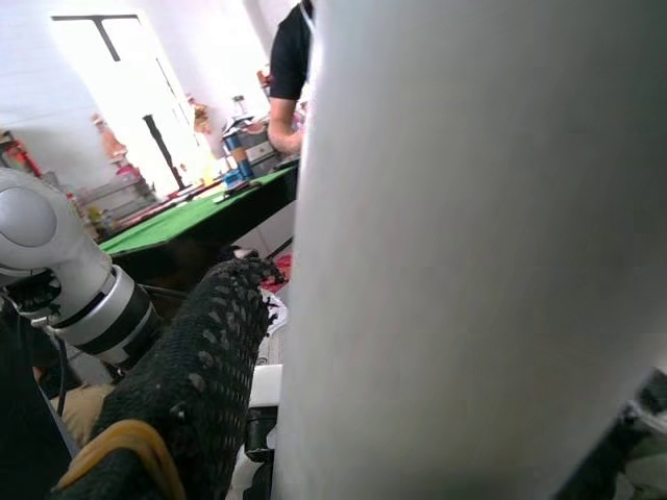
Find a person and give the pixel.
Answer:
[287, 61]

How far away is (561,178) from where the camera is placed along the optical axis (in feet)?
0.124

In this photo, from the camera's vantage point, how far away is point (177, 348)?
0.221 feet

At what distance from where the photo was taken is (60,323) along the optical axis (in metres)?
0.331

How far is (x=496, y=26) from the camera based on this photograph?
3.5 cm

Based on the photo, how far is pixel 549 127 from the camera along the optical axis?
0.036m

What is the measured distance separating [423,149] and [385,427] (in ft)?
0.109

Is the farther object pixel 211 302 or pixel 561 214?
pixel 211 302

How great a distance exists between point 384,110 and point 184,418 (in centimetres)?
5.2

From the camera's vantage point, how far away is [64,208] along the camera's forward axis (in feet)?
1.051

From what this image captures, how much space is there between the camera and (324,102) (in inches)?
1.65

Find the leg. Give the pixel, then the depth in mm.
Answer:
[470,261], 42 mm

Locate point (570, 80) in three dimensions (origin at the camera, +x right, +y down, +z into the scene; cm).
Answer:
(2.0, -1.4, 3.5)

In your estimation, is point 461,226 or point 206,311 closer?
point 461,226

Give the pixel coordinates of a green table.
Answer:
(198,213)

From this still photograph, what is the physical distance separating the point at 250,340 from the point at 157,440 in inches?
0.79

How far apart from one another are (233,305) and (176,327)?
10 millimetres

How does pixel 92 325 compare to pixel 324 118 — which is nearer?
pixel 324 118

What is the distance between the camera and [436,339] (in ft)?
0.150

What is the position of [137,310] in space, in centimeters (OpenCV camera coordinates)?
(-16.7, 5.5, 35.7)
